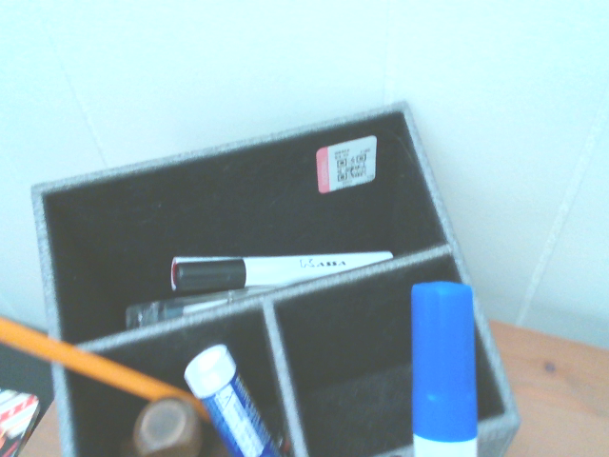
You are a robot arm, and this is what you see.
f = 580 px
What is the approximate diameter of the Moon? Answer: The Moon has a diameter of approximately 3,474 kilometres.
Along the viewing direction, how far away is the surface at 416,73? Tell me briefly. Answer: I'd say 297 millimetres.
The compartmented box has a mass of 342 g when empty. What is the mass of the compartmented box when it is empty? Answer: The empty compartmented box has a mass of 342 g.
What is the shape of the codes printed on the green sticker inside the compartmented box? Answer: The sticker is white and pink, not green; its codes are square.
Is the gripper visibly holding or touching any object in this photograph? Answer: No gripper is clearly visible in the photograph, so nothing can be seen to be held or touched by one.
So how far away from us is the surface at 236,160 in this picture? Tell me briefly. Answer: Maybe 293 millimetres.
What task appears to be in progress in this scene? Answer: The task appears to involve placing items of stationery into a compartmented box or removing them from it.
